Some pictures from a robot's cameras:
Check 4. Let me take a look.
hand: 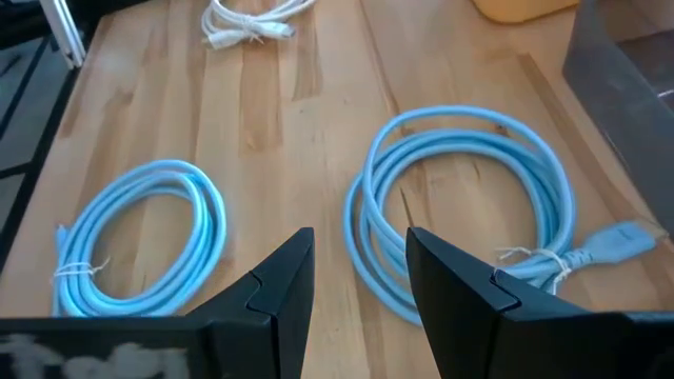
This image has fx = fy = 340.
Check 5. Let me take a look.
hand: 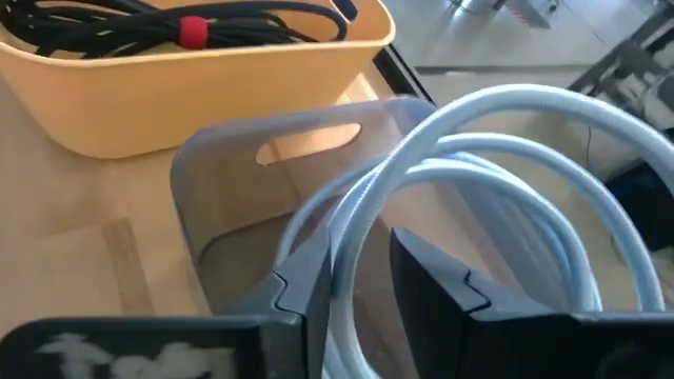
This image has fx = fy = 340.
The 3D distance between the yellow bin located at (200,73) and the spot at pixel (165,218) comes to 78 mm.
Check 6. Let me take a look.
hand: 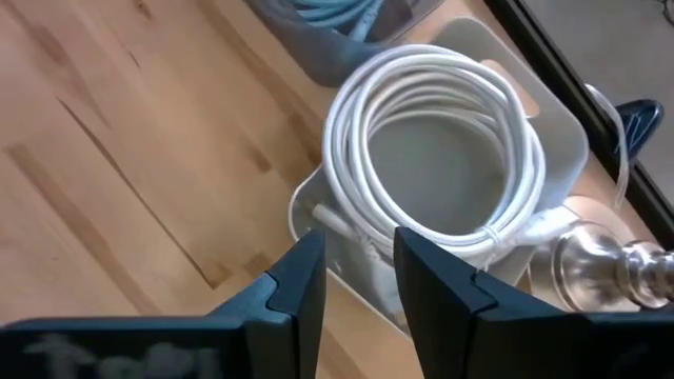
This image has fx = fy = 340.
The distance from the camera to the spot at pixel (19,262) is 212 mm.
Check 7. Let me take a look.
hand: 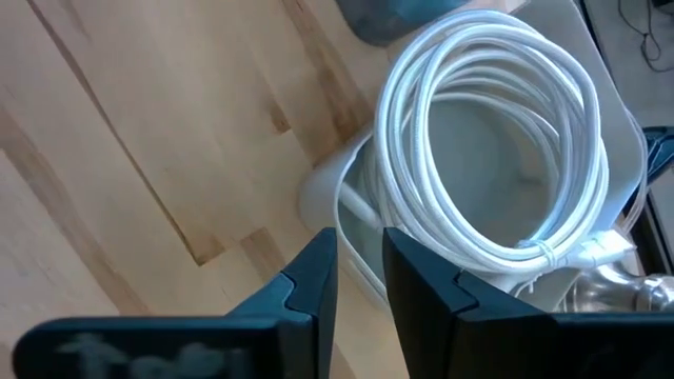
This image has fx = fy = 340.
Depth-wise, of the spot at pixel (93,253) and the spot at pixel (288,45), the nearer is the spot at pixel (93,253).
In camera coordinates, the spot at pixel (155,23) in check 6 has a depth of 253 mm.
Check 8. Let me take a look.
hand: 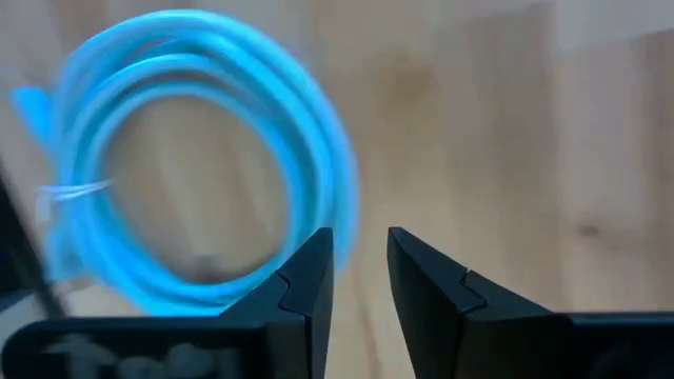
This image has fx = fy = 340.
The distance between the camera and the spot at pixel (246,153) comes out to 160 mm.
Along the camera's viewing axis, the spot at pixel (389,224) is 159 mm out.
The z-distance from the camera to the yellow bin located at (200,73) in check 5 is 152 mm.
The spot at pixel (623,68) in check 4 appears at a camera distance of 201 mm.
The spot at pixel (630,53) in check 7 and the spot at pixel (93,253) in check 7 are 2770 mm apart.
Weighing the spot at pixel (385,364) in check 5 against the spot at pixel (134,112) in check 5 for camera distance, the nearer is the spot at pixel (134,112) in check 5.
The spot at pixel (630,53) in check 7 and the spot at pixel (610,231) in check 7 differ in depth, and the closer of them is the spot at pixel (610,231) in check 7.
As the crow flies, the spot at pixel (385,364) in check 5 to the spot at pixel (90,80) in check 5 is 185 mm.
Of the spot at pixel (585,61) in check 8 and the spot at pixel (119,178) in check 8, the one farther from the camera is the spot at pixel (119,178) in check 8.
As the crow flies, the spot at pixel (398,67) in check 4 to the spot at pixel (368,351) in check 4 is 237 mm.
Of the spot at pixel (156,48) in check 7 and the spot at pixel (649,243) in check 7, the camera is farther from the spot at pixel (649,243) in check 7.
